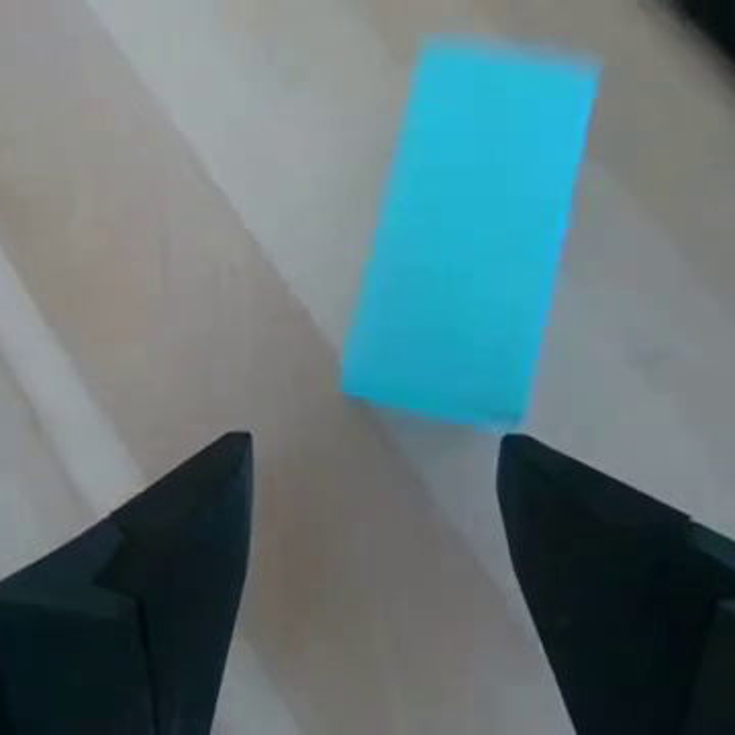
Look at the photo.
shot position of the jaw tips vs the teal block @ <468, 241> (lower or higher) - Lower
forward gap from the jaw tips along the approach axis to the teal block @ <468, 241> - 12 millimetres
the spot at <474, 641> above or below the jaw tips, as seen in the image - Below
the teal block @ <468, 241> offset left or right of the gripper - Right by 16 millimetres
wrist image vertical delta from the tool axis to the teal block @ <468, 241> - Up by 37 millimetres
